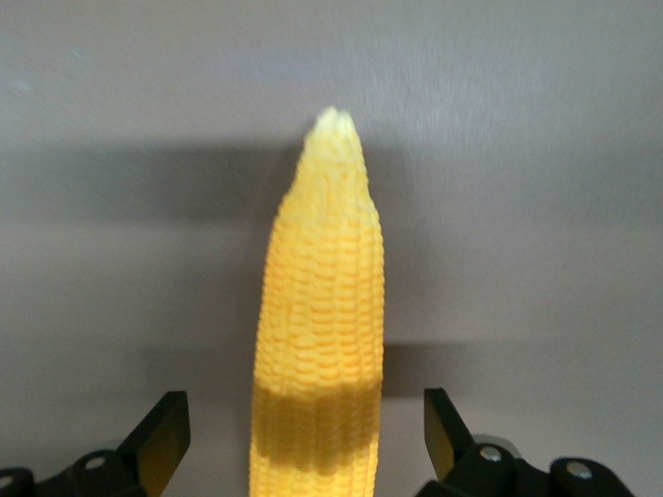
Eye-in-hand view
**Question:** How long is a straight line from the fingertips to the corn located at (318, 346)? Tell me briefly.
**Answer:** The gap between the jaw tips and the corn located at (318, 346) is about 1.7 in.

